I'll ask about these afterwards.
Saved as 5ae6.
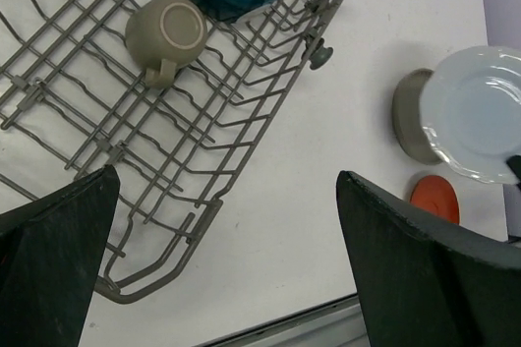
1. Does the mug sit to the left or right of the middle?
Left.
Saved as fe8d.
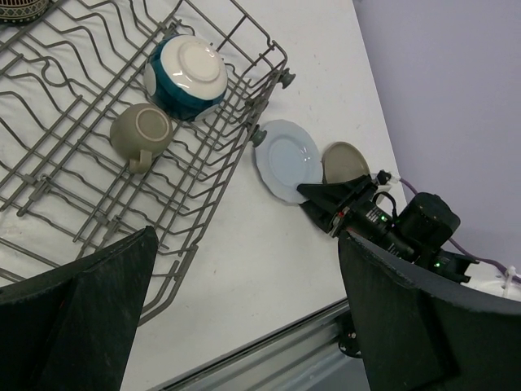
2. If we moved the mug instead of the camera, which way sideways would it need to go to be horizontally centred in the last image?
Right.
